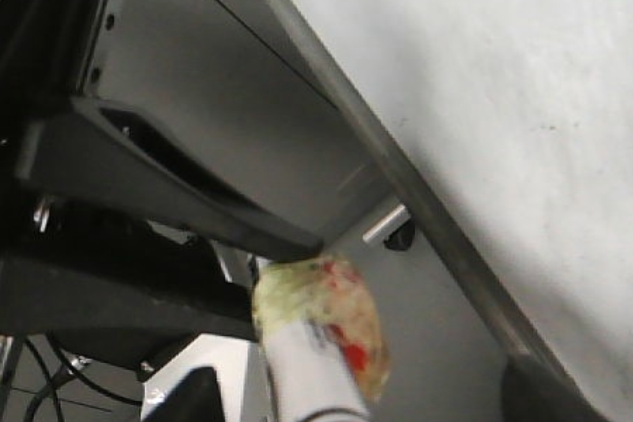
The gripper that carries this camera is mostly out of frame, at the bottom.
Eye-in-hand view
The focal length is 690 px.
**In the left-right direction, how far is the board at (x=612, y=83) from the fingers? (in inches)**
Right: 2.6 inches

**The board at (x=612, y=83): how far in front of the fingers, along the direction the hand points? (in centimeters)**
Around 8.5 centimeters

